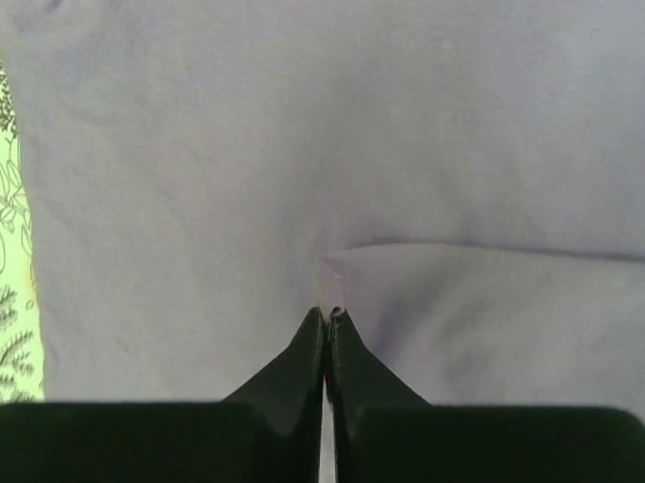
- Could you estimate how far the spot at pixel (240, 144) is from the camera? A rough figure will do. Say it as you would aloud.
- seventeen centimetres
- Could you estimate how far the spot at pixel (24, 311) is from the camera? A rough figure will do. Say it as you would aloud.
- twenty-one centimetres
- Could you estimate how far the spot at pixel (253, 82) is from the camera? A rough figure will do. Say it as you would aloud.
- seventeen centimetres
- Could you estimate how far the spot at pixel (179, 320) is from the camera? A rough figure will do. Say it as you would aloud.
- nineteen centimetres
